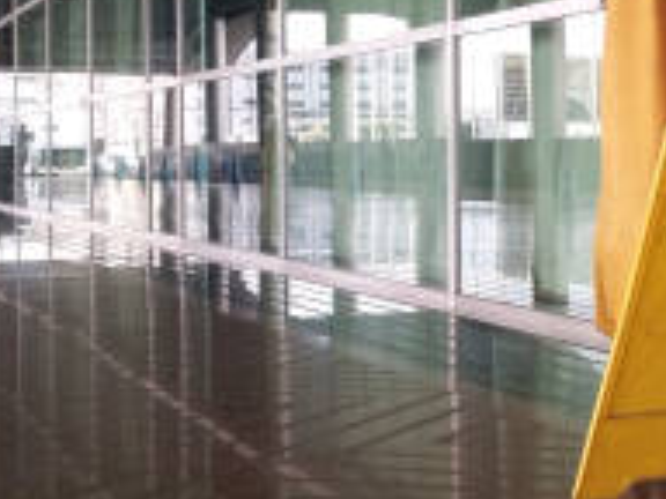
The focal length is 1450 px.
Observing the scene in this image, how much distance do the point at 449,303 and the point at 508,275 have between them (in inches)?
22.6

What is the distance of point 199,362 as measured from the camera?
573 centimetres

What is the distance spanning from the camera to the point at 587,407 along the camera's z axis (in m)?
4.58

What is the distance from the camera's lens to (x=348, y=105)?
8.44 metres

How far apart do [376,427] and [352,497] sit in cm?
88

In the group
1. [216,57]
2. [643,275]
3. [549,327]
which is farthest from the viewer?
[216,57]

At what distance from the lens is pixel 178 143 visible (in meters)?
11.9

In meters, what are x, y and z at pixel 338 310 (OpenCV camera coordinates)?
(0.04, 0.31, 7.43)

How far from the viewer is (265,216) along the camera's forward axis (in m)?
9.89

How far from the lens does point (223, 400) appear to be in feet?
16.0

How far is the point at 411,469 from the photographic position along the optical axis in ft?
12.1

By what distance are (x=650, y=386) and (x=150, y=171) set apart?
1036 cm

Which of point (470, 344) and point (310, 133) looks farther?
point (310, 133)

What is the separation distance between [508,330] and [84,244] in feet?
25.5

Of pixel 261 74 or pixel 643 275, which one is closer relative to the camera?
pixel 643 275

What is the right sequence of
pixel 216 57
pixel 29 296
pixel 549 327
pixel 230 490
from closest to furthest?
pixel 230 490 < pixel 549 327 < pixel 29 296 < pixel 216 57

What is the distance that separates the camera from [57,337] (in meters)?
6.64

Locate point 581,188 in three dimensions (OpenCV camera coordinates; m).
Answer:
(1.01, -0.25, 5.88)

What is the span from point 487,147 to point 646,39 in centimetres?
292

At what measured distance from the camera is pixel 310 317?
7.16m

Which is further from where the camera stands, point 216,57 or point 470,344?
point 216,57

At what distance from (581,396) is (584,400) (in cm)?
6

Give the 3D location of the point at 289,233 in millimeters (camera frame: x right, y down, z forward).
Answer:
(-261, -101, 9409)
